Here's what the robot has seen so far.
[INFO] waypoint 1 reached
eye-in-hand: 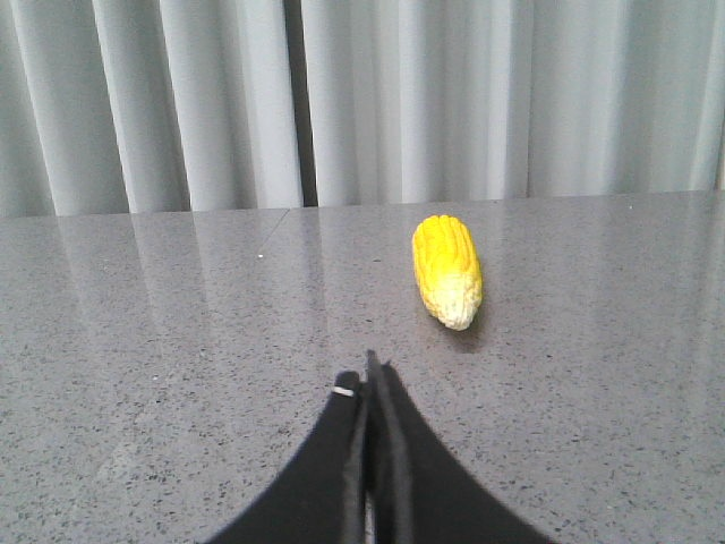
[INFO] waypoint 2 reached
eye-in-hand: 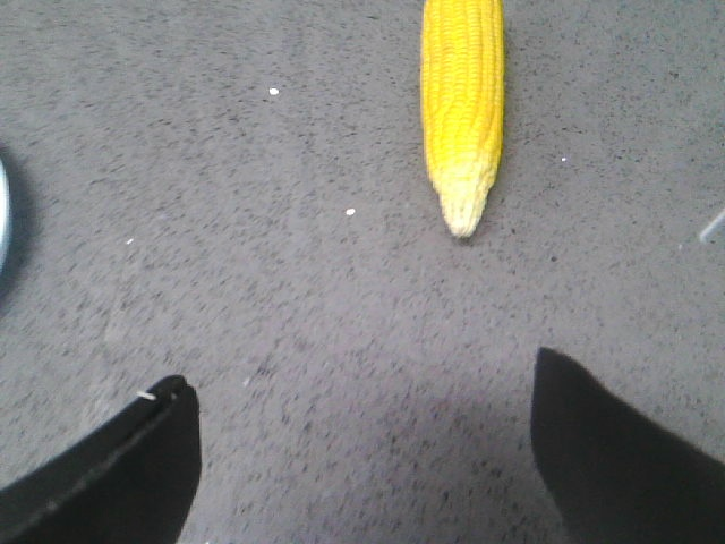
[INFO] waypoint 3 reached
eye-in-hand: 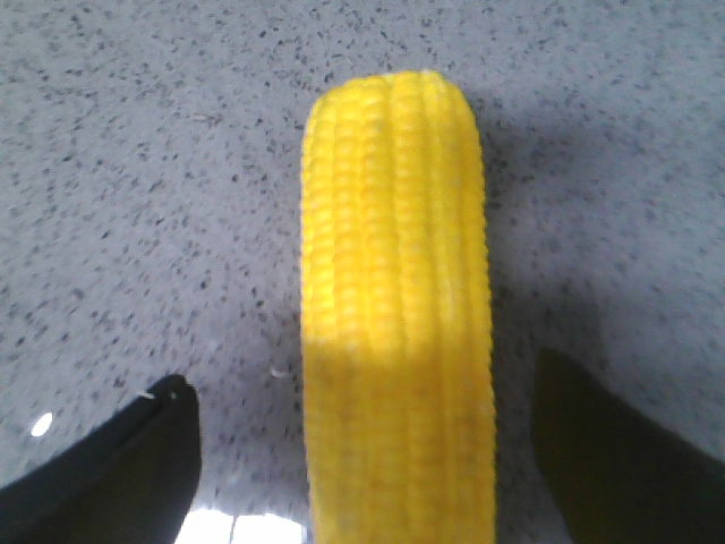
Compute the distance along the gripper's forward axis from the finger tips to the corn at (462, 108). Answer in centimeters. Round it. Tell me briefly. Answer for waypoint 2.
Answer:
About 22 centimetres along the axis.
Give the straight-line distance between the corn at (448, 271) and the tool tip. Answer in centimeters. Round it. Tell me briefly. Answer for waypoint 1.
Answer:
roughly 27 centimetres
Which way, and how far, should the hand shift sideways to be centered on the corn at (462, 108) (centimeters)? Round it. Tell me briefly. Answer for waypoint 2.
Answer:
Best guess: 5 centimetres to the right.
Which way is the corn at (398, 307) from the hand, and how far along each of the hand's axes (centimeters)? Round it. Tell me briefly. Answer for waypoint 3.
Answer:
Should be 1 centimetre to the right, 1 centimetre up and 2 centimetres forward.
